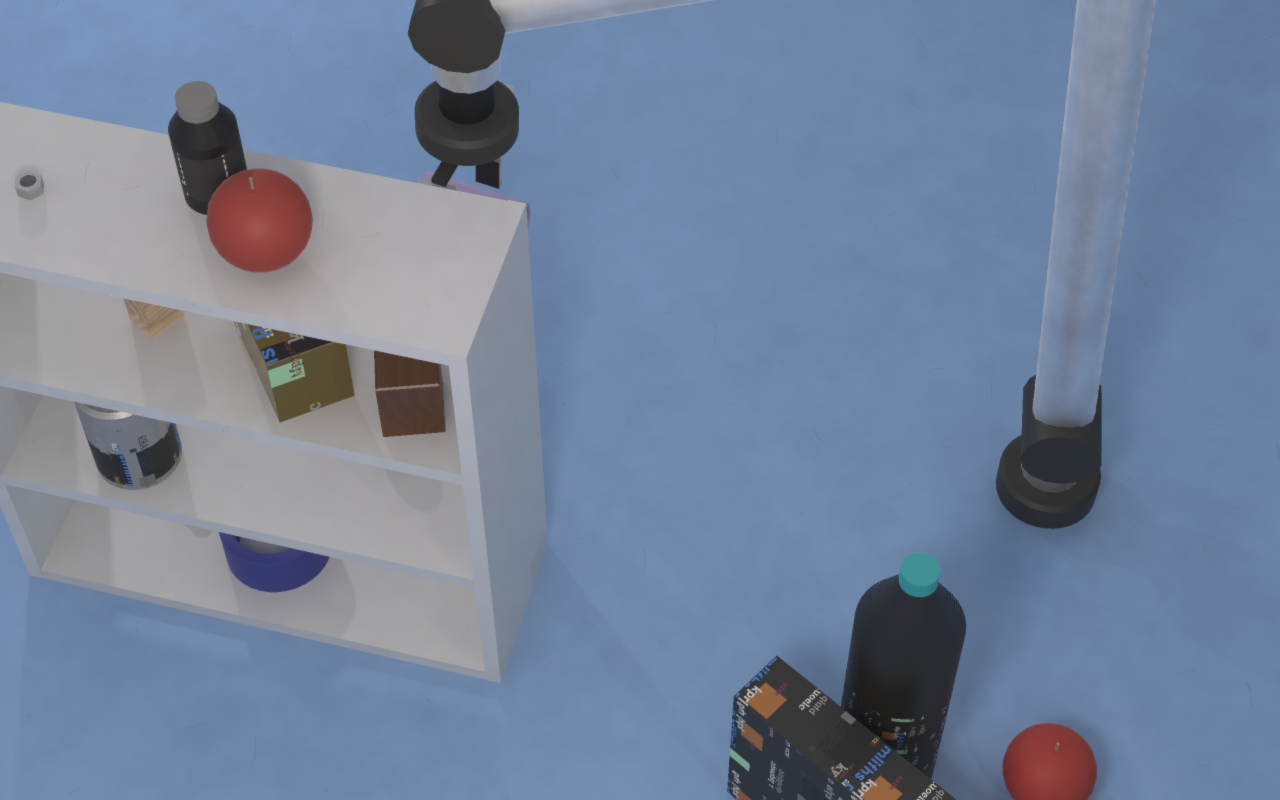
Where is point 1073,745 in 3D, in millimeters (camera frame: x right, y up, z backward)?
(364, -290, -1828)

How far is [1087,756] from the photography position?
1829mm

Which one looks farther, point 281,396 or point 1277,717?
point 1277,717

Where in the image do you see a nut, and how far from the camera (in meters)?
(28, 180), 1.662 meters

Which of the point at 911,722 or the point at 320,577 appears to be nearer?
the point at 911,722

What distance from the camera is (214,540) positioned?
2019 mm

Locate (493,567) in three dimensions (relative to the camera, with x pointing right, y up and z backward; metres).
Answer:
(-0.122, -0.139, -1.809)

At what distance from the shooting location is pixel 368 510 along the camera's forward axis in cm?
185.4

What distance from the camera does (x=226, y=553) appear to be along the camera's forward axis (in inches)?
77.63

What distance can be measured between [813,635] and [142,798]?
60.9 cm

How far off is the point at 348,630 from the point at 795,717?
452 mm

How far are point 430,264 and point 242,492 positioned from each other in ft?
1.176

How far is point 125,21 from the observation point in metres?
2.452

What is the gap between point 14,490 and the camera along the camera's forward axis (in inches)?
75.16

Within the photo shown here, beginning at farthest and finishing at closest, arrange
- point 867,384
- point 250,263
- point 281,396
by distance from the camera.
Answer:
point 867,384
point 281,396
point 250,263

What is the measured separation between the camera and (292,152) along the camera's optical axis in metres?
2.331

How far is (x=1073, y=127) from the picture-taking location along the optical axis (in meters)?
1.660

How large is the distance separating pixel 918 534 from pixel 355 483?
53.6 centimetres
